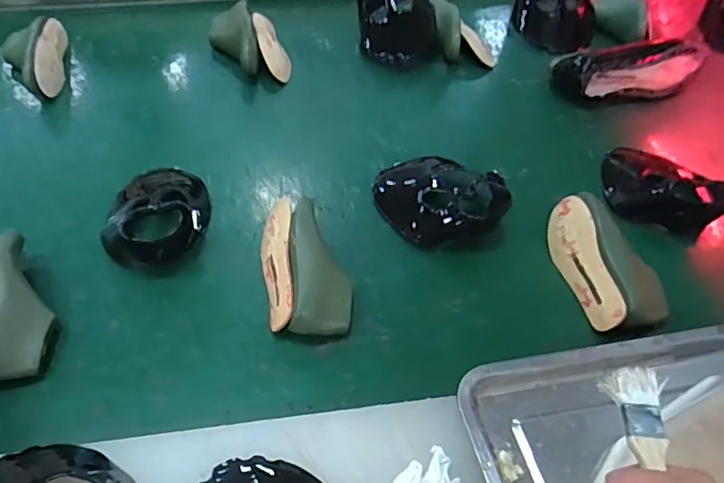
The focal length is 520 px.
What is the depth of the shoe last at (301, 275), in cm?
61.7
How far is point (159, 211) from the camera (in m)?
0.64
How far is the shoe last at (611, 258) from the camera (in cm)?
63.1
